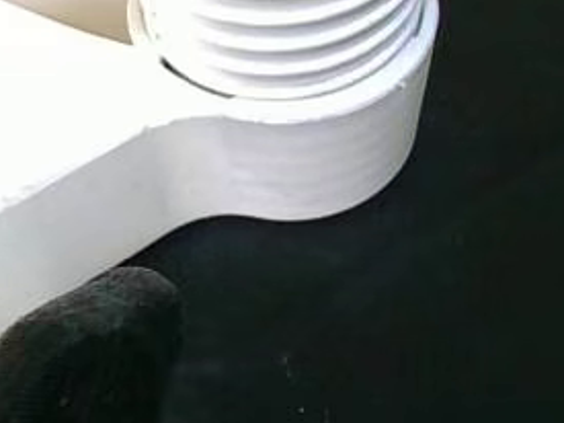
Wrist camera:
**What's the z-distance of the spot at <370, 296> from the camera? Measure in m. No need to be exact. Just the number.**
0.20

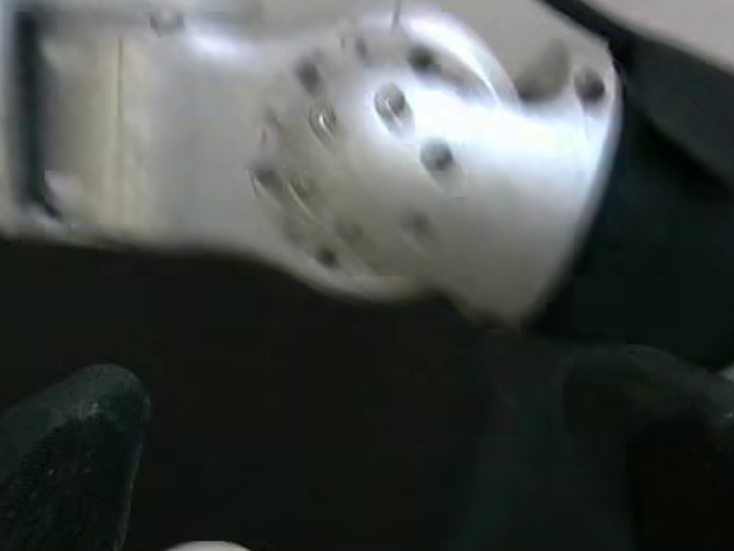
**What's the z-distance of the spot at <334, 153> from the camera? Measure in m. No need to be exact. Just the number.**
0.12

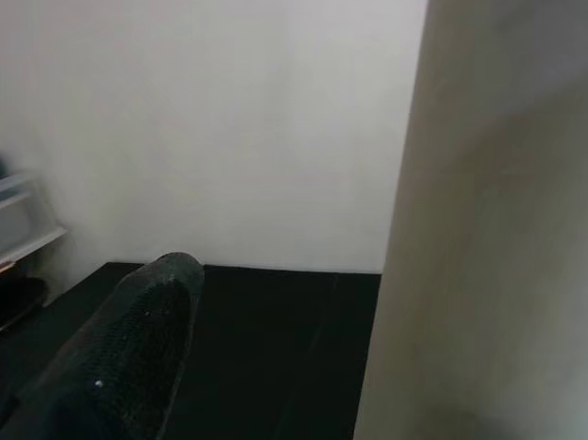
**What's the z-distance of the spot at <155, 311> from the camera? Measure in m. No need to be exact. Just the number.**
0.08

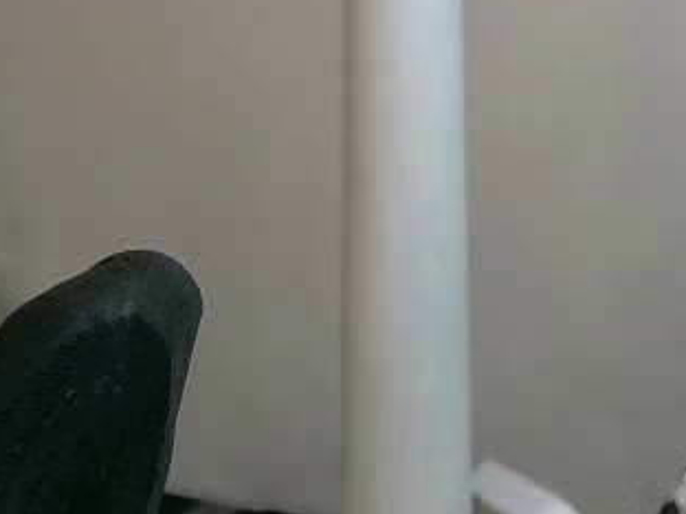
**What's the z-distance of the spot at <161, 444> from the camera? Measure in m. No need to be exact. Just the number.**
0.09

